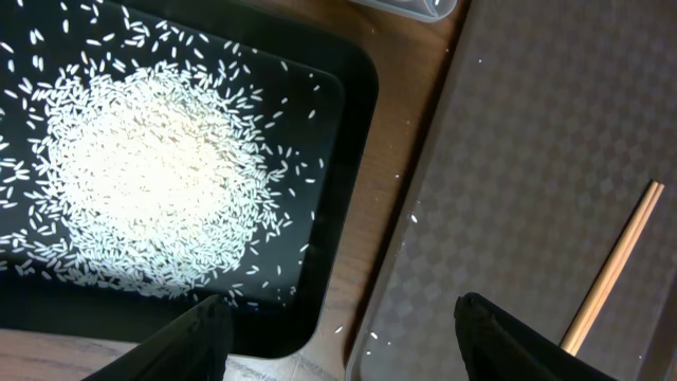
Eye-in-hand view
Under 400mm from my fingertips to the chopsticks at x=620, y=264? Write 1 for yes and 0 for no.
1
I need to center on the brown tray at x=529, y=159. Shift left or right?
right
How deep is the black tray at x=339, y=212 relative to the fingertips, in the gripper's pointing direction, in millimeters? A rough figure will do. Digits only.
117
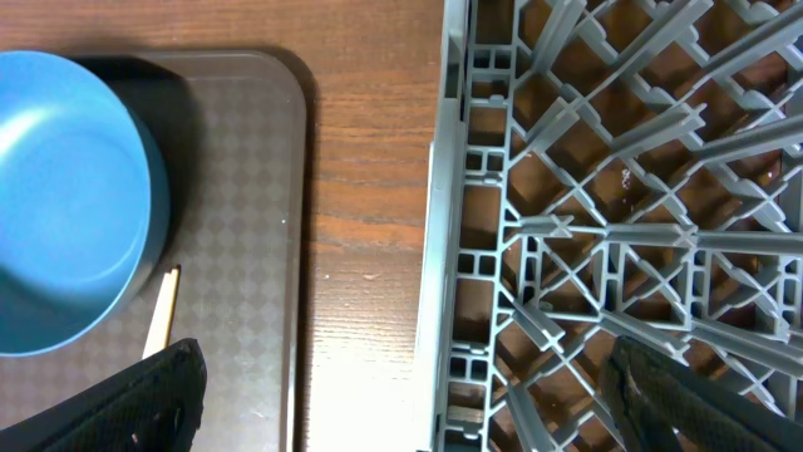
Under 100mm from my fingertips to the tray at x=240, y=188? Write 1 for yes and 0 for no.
0
